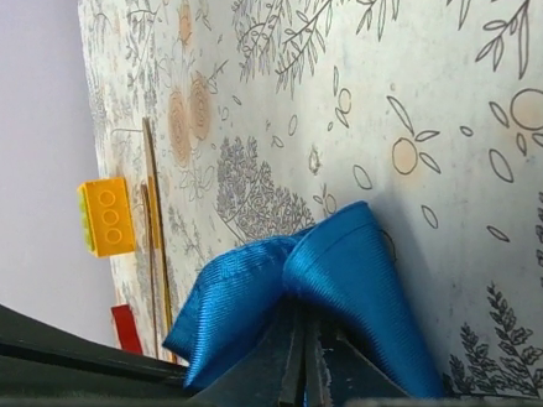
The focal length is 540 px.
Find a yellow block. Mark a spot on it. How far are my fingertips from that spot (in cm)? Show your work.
Where the fingertips would meet: at (306, 310), depth: about 14.9 cm
Yellow block: at (102, 194), depth: about 44.4 cm
Ahead = object depth - fingertip depth = 44.4 - 14.9 = 29.5 cm
Right of the fingertips: about -17.2 cm
Down from the fingertips: about -6.0 cm
Total distance = sqrt(ahead^2 + right^2 + down^2) = sqrt(29.5^2 + (-17.2)^2 + (-6.0)^2) = 34.7 cm
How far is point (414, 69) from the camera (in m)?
0.108
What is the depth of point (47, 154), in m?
0.628
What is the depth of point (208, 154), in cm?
23.5
